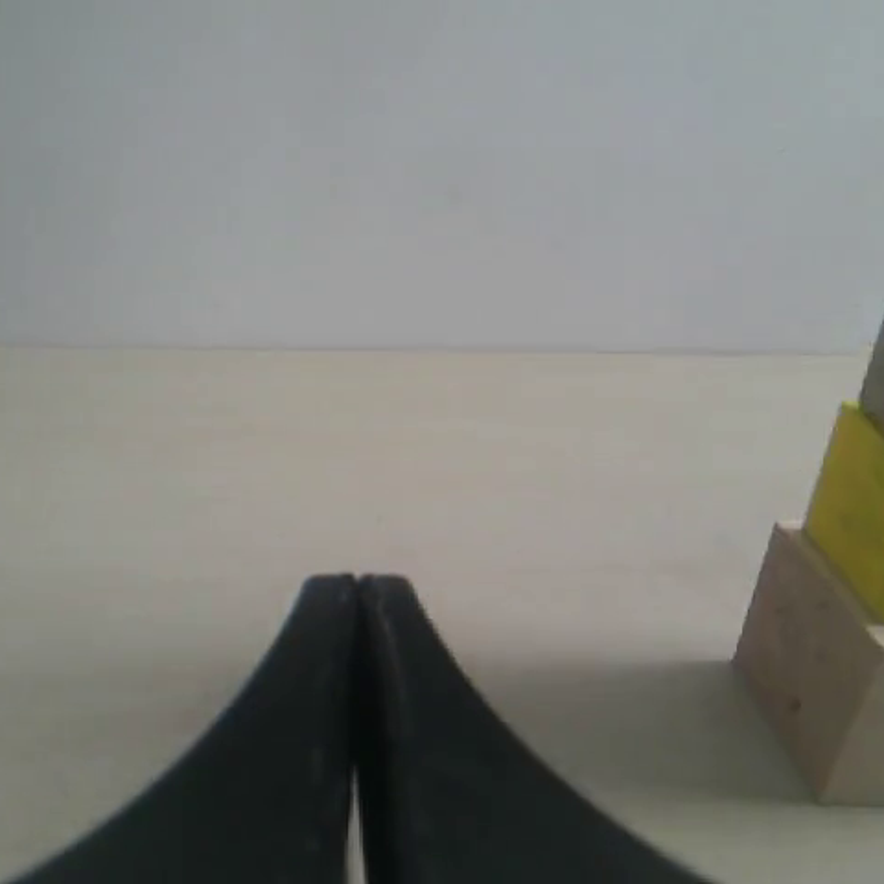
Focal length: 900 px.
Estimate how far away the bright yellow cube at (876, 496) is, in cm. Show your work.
Real size: about 6.7 cm
Endpoints: (876, 426), (876, 616)
Size in the image = 616 - 426 = 190 px
Distance from the camera = focal length * real size / size in the image = 900 * 6.7 / 190 = 31.7 cm
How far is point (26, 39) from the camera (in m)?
0.577
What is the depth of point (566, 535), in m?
0.493
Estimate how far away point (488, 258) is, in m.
0.673
